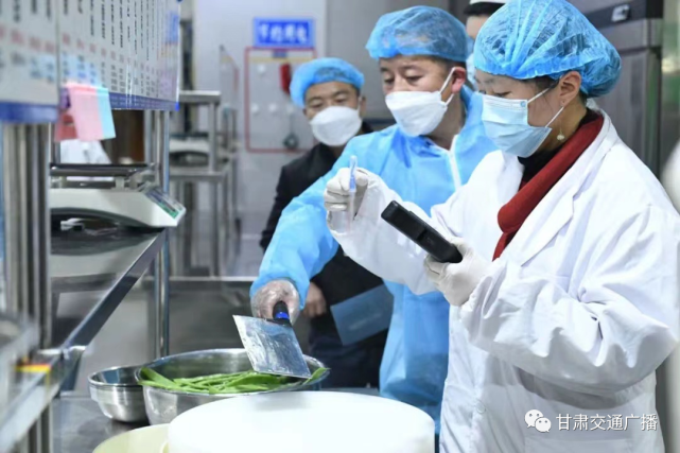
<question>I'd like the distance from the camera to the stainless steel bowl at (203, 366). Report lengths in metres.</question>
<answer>2.22</answer>
